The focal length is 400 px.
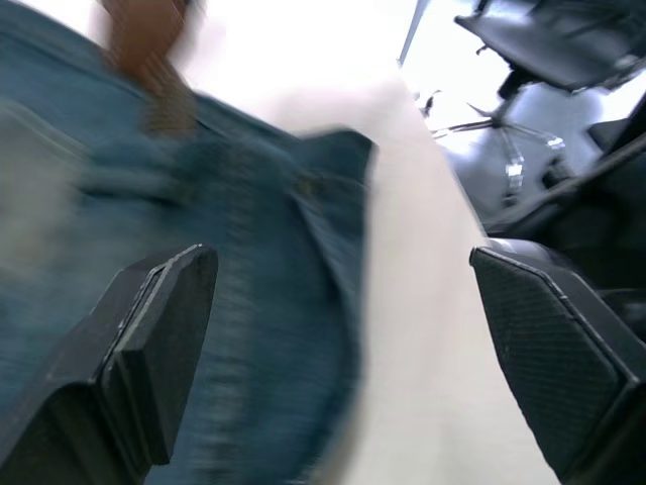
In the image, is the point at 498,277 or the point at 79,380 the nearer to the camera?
the point at 79,380

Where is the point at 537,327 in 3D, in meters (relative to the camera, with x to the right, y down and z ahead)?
(0.040, 0.016, 0.074)

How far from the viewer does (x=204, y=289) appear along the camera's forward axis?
9.2 centimetres

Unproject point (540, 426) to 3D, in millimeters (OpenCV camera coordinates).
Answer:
(41, 35, 74)

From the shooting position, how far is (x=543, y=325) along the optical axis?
0.237 ft

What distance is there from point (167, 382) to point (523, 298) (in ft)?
0.226

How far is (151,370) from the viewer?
62 millimetres

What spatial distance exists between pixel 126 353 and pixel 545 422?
0.073 metres

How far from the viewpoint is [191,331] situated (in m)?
0.082

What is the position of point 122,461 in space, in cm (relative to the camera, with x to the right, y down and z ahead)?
(-3.1, 3.4, 6.1)

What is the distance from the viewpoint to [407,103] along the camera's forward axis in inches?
16.67

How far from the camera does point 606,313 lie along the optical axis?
66 mm

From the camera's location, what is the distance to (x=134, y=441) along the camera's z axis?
0.063 metres

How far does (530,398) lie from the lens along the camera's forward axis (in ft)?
0.252

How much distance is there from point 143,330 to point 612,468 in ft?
0.249

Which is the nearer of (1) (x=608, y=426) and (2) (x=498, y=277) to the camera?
(1) (x=608, y=426)

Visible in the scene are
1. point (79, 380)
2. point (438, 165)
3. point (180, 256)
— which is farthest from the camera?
point (438, 165)

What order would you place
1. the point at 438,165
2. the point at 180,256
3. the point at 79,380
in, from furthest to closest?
the point at 438,165 → the point at 180,256 → the point at 79,380

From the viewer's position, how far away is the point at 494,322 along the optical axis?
9.2 centimetres

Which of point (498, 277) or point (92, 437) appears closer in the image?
point (92, 437)

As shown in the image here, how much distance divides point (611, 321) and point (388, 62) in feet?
1.551

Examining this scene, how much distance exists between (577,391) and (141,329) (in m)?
0.071
